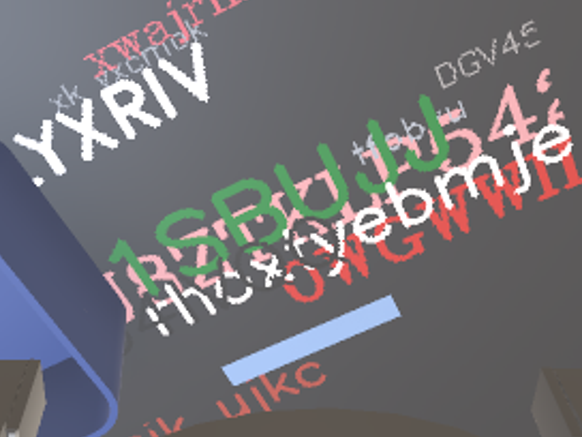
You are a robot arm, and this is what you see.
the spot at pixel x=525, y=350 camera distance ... 37.6cm
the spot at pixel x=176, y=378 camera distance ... 36.6cm
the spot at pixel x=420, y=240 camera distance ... 34.4cm
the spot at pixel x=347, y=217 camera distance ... 33.6cm
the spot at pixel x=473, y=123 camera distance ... 32.2cm
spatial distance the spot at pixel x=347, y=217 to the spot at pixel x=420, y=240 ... 3.0cm
